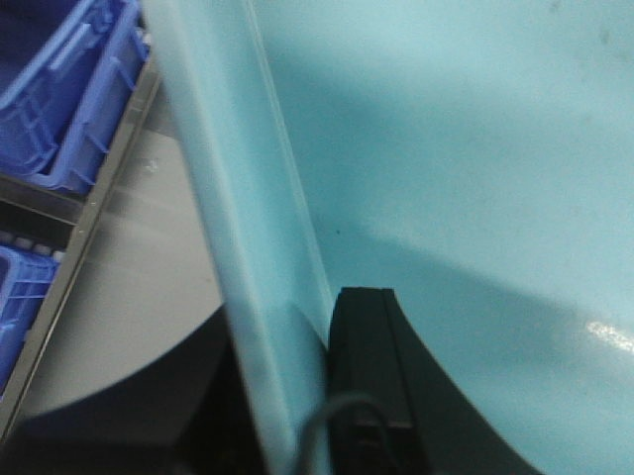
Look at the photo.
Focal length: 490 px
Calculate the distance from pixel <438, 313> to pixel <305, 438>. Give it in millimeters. approximately 98 millimeters
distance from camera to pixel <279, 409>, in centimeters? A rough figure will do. approximately 8 centimeters
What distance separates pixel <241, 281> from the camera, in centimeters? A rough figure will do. approximately 8 centimeters
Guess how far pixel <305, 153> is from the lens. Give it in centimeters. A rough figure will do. approximately 15 centimeters
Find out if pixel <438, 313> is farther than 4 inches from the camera yes
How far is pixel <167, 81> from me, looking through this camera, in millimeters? approximately 72 millimeters
